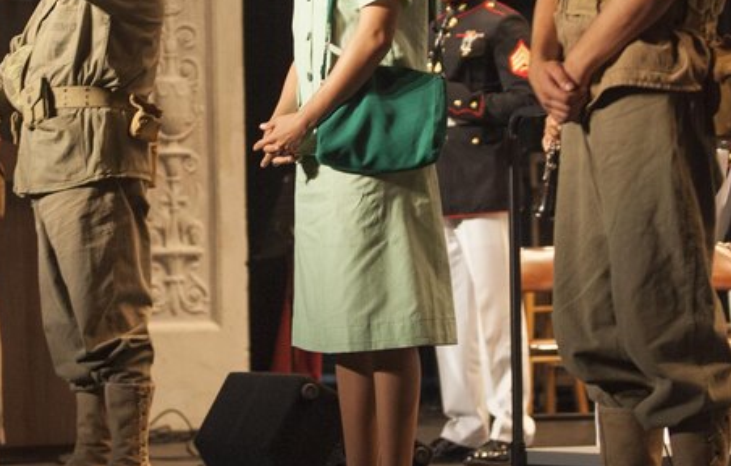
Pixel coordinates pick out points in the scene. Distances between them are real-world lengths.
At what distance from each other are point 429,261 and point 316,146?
34cm

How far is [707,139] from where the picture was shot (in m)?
3.66

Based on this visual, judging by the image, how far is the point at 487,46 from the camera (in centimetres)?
686

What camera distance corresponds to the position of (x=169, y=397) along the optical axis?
7.60 meters

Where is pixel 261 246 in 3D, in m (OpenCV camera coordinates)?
(-0.43, 0.06, 8.39)

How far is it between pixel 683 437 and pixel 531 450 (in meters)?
1.73

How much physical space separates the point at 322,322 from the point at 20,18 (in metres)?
3.56

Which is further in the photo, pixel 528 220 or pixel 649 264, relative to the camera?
pixel 528 220

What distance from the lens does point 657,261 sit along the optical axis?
139 inches

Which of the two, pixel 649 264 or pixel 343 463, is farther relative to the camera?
pixel 343 463

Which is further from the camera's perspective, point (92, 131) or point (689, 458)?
point (92, 131)

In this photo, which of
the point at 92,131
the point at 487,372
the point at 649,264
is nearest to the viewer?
the point at 649,264

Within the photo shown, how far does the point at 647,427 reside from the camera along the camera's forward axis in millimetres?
3607

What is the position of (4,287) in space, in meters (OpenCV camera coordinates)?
(-1.28, 0.19, 7.26)

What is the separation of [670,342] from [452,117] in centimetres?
343

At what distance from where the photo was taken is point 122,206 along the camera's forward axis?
5231 millimetres

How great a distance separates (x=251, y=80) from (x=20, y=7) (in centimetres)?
127

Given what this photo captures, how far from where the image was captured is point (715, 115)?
3.66m

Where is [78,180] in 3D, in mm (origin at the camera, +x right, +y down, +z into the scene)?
(-724, -133, 5149)

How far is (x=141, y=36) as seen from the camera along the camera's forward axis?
5207 millimetres

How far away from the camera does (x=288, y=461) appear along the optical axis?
485cm

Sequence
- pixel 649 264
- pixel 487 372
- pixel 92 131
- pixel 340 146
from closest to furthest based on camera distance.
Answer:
1. pixel 649 264
2. pixel 340 146
3. pixel 92 131
4. pixel 487 372

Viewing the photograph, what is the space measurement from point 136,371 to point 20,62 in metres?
0.86
